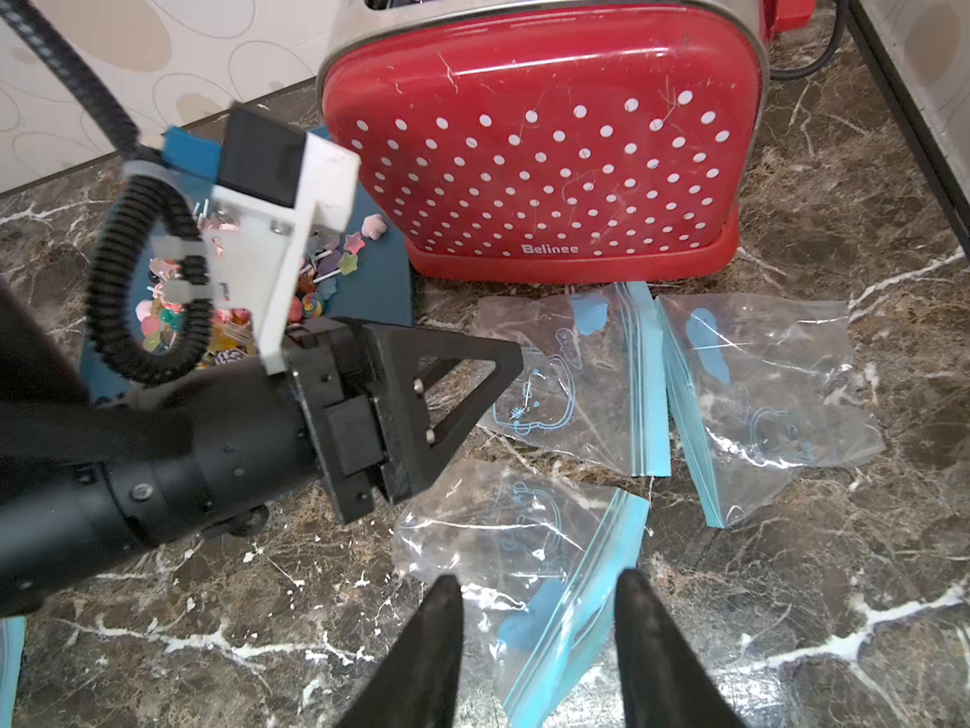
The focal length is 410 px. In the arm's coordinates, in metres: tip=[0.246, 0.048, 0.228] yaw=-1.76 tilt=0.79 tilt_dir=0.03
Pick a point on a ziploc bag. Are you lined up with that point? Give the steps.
Ziploc bag: at (759, 355)
Going straight down, the gripper lands at: (598, 533)
Error right in the image ≈ 0.124 m
Error up in the image ≈ 0.118 m
Image right, in the arm's axes = (cos(yaw), sin(yaw)) = (cos(-1.76), sin(-1.76)) = (-0.188, -0.982)
Image up, in the arm's axes = (-sin(yaw), cos(yaw)) = (0.982, -0.188)
Move = error right · image right + error up · image up = 0.124 · (-0.188, -0.982) + 0.118 · (0.982, -0.188) = (0.093, -0.144) m
New position = tip + move = (0.246, 0.048) + (0.093, -0.144) = (0.339, -0.096) m
Length of the move = √(0.093² + (-0.144)²) = 0.171 m
Lined up (within 0.02 m)? 0.171 ≥ 0.02, so no
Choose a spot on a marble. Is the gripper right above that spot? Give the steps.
Marble: at (913, 595)
Going straight down, the gripper lands at: (598, 533)
Error right in the image ≈ 0.193 m
Error up in the image ≈ -0.033 m
Image right, in the arm's axes = (cos(yaw), sin(yaw)) = (cos(-1.76), sin(-1.76)) = (-0.188, -0.982)
Image up, in the arm's axes = (-sin(yaw), cos(yaw)) = (0.982, -0.188)
Move = error right · image right + error up · image up = 0.193 · (-0.188, -0.982) + (-0.033) · (0.982, -0.188) = (-0.069, -0.183) m
New position = tip + move = (0.246, 0.048) + (-0.069, -0.183) = (0.177, -0.135) m
Length of the move = √((-0.069)² + (-0.183)²) = 0.196 m
Lined up (within 0.02 m)? 0.196 ≥ 0.02, so no
